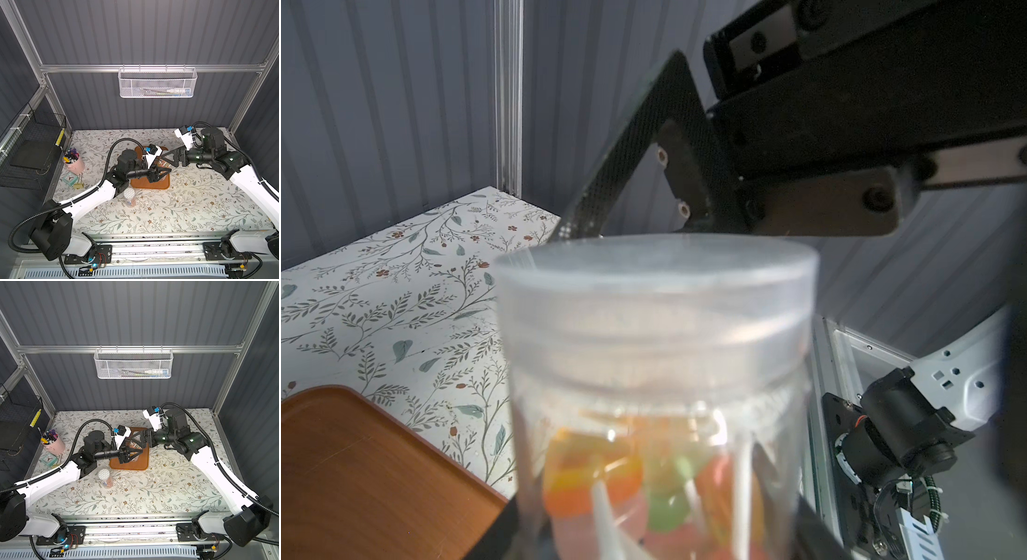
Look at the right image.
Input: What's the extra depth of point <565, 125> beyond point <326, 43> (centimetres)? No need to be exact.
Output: That's about 27 centimetres.
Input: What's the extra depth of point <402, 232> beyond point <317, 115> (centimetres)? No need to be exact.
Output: That's about 13 centimetres.
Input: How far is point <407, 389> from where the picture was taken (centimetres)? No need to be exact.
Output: I'd estimate 34 centimetres.
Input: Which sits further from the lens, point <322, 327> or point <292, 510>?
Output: Point <322, 327> is further.
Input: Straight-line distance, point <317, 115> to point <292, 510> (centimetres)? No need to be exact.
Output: roughly 41 centimetres
